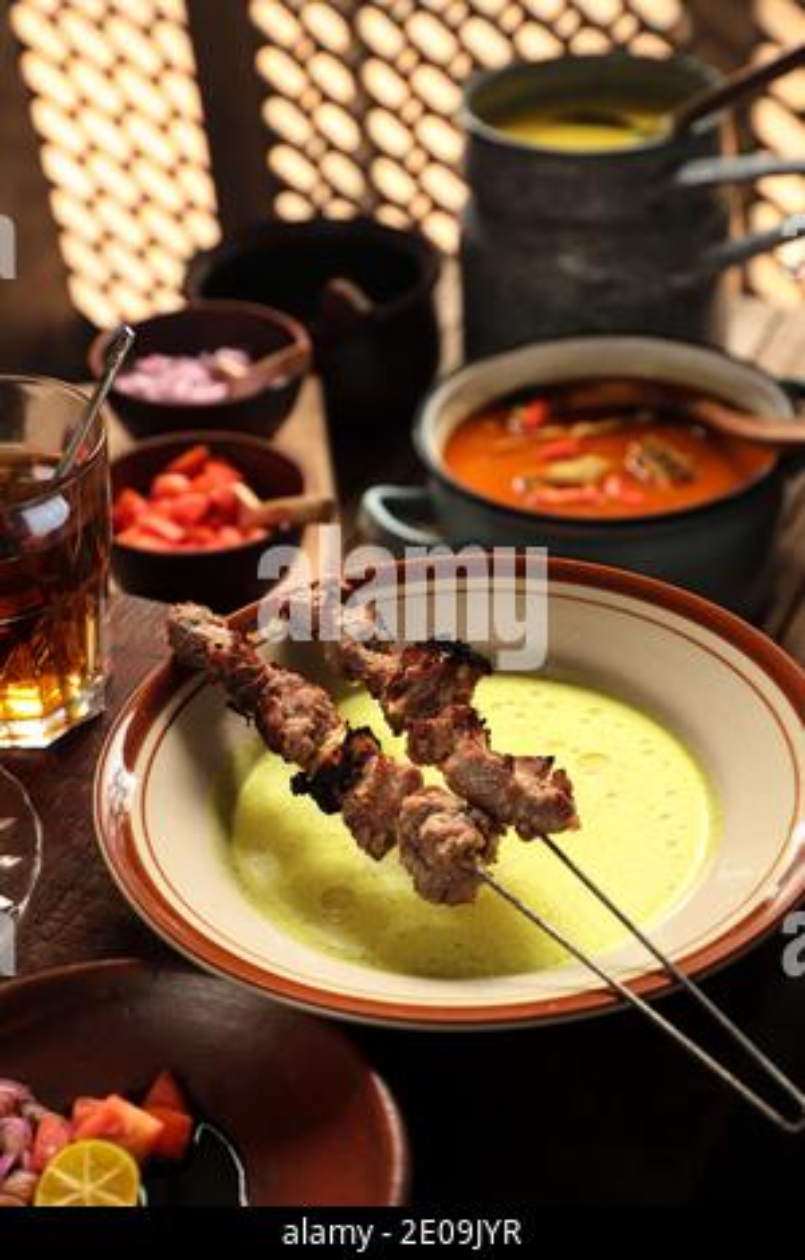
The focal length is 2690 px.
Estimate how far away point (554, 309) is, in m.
1.315
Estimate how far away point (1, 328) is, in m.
1.573
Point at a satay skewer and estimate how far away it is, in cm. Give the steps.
Location: (342, 762)
Endpoints: (173, 612), (478, 883)
Size in the image = sqrt((478 - 173)^2 + (883 - 612)^2) = 408 px
Physical size ≈ 13.4 cm
Distance = focal length * physical size / size in the image = 2690 * 13.4 / 408 = 88.3 cm
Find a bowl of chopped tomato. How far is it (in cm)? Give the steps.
Location: (197, 516)
Endpoints: (130, 593), (261, 441)
Size in the image = sqrt((261 - 130)^2 + (593 - 441)^2) = 201 px
Physical size ≈ 8.9 cm
Distance = focal length * physical size / size in the image = 2690 * 8.9 / 201 = 119.1 cm
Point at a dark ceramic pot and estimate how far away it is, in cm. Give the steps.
Location: (360, 344)
Endpoints: (245, 231), (430, 382)
Size in the image = sqrt((430 - 245)^2 + (382 - 231)^2) = 239 px
Physical size ≈ 12.5 cm
Distance = focal length * physical size / size in the image = 2690 * 12.5 / 239 = 140.7 cm
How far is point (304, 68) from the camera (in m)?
1.545
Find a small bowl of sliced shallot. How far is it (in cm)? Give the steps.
Location: (210, 371)
Endpoints: (95, 376), (309, 357)
Size in the image = sqrt((309 - 95)^2 + (376 - 357)^2) = 215 px
Physical size ≈ 10.6 cm
Distance = focal length * physical size / size in the image = 2690 * 10.6 / 215 = 132.6 cm
